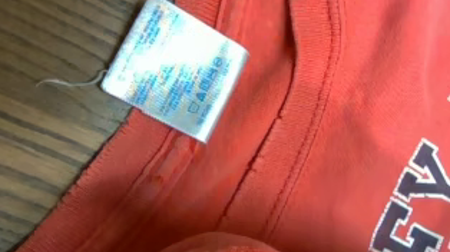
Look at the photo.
The depth of the fabric @ (449, 151) is 183 mm.
The real-world width of the small white tag is close to 36 mm.
The straight-line distance between the small white tag @ (178, 62) and the fabric @ (449, 151) is 112 mm.
